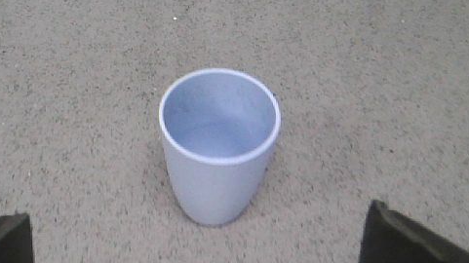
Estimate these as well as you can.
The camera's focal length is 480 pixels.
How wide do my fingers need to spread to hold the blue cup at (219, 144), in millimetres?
I'd estimate 72 mm.
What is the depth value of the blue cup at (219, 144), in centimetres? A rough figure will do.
38 cm or so.
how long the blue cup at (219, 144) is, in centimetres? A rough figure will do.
I make the blue cup at (219, 144) about 11 cm.
